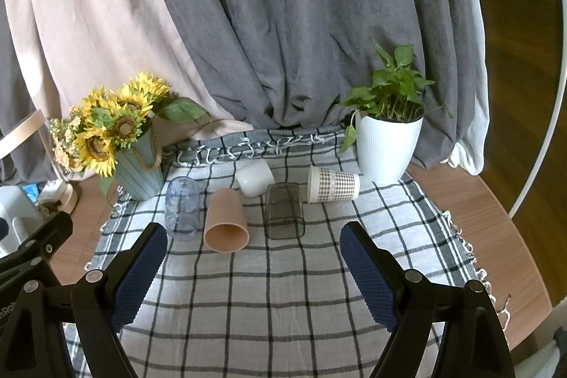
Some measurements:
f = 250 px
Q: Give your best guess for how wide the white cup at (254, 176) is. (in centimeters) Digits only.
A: 6.7
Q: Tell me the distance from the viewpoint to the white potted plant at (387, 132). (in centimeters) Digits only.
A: 38.5
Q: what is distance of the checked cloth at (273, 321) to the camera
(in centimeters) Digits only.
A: 28.9
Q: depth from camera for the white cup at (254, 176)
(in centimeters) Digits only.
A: 47.4
